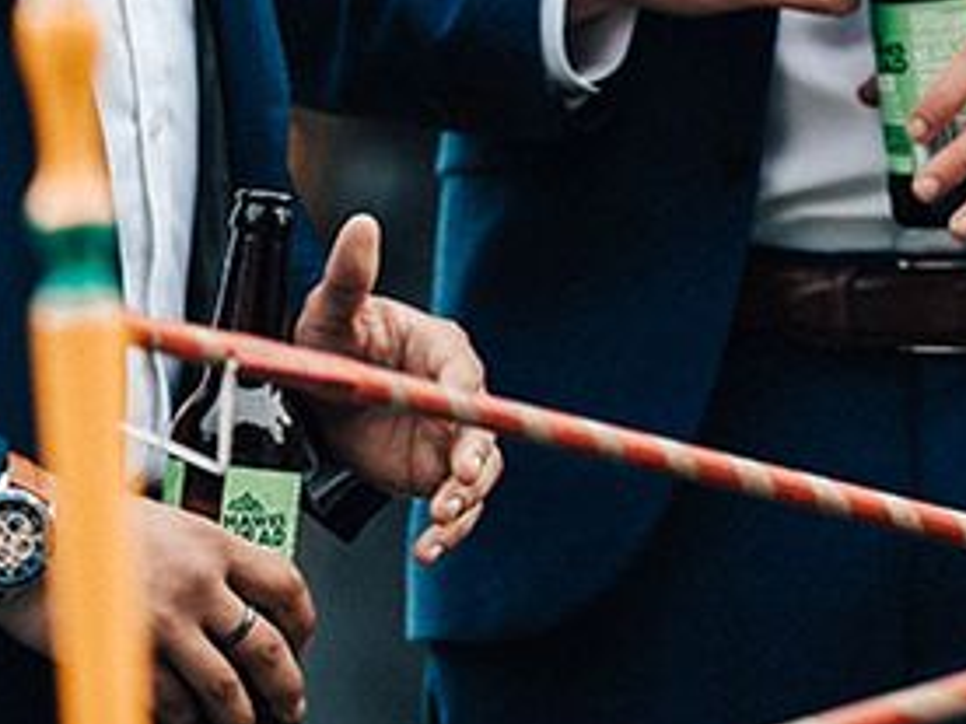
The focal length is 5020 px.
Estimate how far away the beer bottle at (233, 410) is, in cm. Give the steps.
Endpoints: (270, 189), (228, 532)
Actual size ≈ 27.0 cm
Apparent size = √((270 - 228)² + (532 - 189)²) = 346 px
Depth = focal length · actual size / apparent size = 5020 · 27.0 / 346 = 391.7 cm
